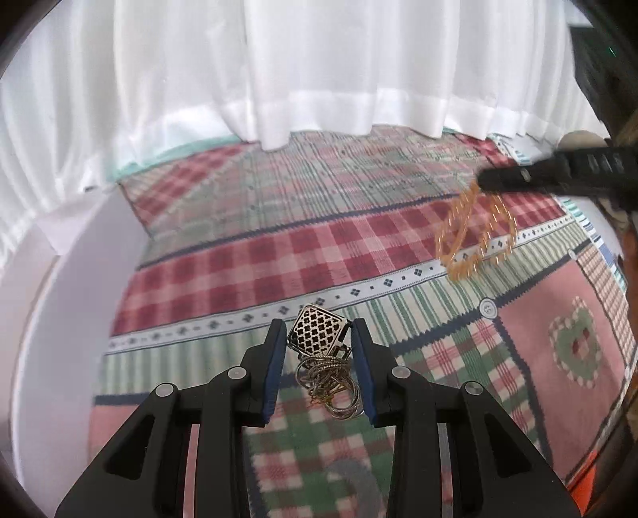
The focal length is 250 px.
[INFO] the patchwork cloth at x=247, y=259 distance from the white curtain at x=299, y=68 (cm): 35.6
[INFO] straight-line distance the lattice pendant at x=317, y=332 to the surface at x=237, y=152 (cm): 39.9
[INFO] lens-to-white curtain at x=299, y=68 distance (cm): 33.4
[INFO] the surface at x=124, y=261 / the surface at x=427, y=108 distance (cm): 56.0
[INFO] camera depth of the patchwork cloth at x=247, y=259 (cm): 24.5
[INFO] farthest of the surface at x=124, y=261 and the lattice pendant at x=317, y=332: surface at x=124, y=261
